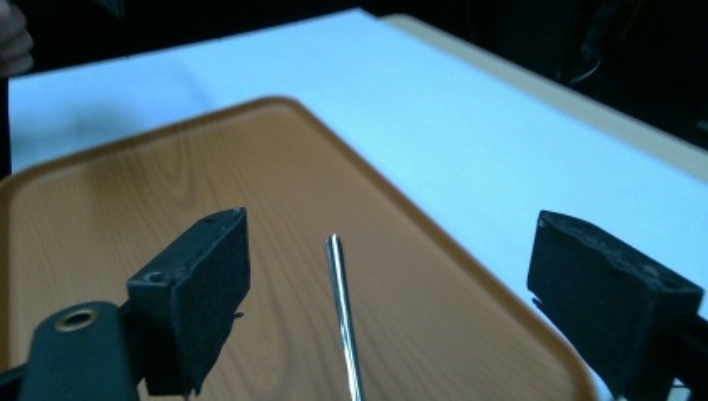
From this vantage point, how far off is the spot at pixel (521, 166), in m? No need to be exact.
Somewhere near 0.33 meters.
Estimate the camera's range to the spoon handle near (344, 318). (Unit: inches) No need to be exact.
I'd say 8 inches.
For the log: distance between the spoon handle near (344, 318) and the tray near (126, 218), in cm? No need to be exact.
I get 19 centimeters.
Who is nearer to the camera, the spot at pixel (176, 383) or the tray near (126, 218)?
The spot at pixel (176, 383), I think.
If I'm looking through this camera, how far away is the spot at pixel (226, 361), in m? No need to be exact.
It's about 0.20 meters away.
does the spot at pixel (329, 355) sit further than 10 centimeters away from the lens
Yes.
